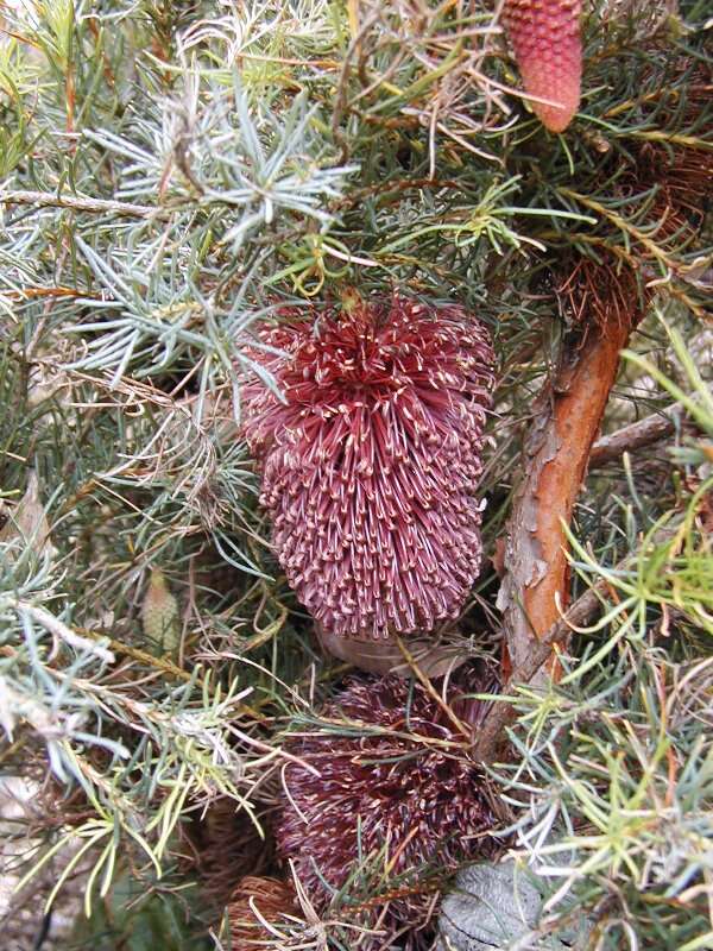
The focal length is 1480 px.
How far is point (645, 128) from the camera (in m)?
0.315
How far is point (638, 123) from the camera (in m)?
0.316
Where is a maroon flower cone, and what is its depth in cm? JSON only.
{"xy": [373, 460], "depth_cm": 31.9}
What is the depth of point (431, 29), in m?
0.277
